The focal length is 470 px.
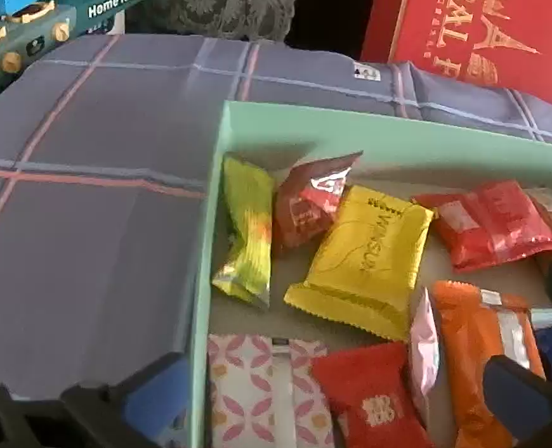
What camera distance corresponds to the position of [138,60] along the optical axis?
1.486ft

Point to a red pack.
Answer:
[495, 224]

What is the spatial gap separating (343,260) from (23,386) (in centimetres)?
19.4

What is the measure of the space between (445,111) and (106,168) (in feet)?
1.076

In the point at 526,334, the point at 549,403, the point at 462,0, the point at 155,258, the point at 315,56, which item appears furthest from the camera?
the point at 462,0

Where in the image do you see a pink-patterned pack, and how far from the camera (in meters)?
[266,408], 0.212 meters

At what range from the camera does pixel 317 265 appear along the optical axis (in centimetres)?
26.2

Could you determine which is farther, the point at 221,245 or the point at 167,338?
the point at 221,245

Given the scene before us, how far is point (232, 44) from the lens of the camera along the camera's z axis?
49.1 cm

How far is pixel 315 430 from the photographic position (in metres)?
0.206

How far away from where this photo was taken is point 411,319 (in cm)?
23.7

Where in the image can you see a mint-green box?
(217, 192)

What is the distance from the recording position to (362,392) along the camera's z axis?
0.695ft

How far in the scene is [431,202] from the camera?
32.3 cm

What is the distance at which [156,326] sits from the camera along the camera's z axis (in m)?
0.252

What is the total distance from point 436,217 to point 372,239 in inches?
2.46

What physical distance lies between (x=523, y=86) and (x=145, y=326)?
594 millimetres

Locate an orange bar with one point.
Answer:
[482,364]

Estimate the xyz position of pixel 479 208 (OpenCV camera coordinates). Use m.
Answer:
(0.140, -0.012, 0.305)

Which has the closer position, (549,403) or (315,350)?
(549,403)

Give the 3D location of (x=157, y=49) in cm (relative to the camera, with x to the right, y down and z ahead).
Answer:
(-13.0, -18.7, 47.3)

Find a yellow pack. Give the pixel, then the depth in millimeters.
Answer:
(361, 262), 266 millimeters
